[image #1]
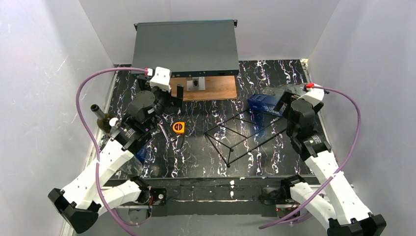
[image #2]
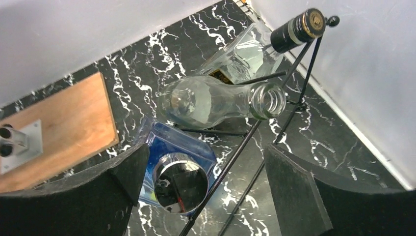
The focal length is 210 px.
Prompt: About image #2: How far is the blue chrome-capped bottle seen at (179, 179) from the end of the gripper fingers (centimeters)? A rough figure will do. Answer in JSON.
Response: {"answer_cm": 3}

